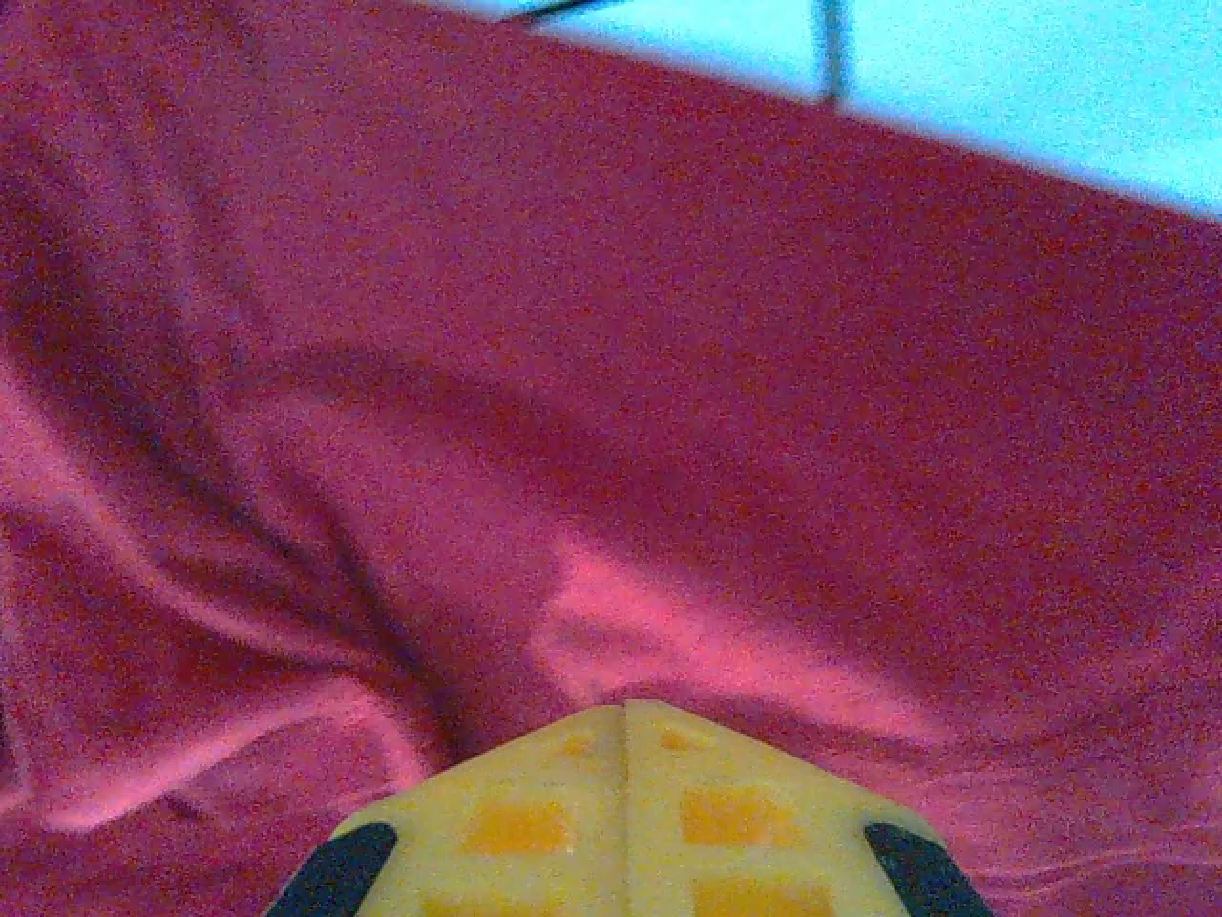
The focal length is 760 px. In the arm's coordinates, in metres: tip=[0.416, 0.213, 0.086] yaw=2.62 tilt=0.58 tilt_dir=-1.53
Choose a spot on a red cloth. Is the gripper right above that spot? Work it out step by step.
Red cloth: at (478, 381)
Spot straight below the gripper: (729, 639)
Error right in the image ≈ -0.057 m
Error up in the image ≈ 0.056 m
Image right, in the arm's axes = (cos(yaw), sin(yaw)) = (cos(2.62), sin(2.62)) = (-0.867, 0.498)
Image up, in the arm's axes = (-sin(yaw), cos(yaw)) = (-0.498, -0.867)
Move = error right × image right + error up × image up = -0.057 × (-0.867, 0.498) + 0.056 × (-0.498, -0.867) = (0.022, -0.077) m
New position = tip + move = (0.416, 0.213) + (0.022, -0.077) = (0.438, 0.136) m
Length of the move = √(0.022² + (-0.077)²) = 0.080 m
Lined up (within 0.02 m)? 0.080 ≥ 0.02, so no
